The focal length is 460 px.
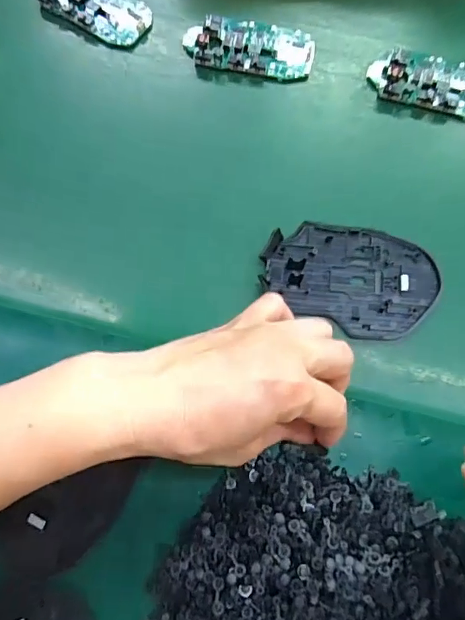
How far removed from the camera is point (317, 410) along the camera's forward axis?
0.728ft

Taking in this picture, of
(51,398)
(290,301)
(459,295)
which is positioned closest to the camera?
(51,398)

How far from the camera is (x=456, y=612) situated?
0.244 m

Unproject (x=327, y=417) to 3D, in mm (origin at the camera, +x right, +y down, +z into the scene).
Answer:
(47, 53, 227)

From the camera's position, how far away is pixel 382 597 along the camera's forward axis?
23.6cm

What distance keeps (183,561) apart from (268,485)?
2.42 inches

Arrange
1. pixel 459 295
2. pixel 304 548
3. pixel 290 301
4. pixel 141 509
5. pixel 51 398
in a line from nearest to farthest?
pixel 51 398, pixel 304 548, pixel 141 509, pixel 290 301, pixel 459 295

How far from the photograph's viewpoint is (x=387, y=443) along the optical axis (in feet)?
0.910

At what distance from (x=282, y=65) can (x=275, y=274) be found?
0.543 feet

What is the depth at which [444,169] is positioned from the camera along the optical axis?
521 millimetres

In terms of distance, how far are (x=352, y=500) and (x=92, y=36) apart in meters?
0.381

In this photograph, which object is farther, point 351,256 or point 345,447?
point 351,256

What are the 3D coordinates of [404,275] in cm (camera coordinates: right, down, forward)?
(11.4, -2.2, 30.5)

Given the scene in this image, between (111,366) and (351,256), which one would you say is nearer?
(111,366)

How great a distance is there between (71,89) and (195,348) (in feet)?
2.040

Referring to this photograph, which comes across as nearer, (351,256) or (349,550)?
(349,550)

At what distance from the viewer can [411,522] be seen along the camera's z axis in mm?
256

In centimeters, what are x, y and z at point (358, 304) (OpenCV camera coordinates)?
(8.2, -0.4, 30.1)

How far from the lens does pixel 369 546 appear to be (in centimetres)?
24.3

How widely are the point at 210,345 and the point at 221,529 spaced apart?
108 millimetres

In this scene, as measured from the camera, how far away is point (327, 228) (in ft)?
1.032

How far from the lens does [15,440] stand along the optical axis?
0.187 m

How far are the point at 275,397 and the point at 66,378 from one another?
0.093 metres
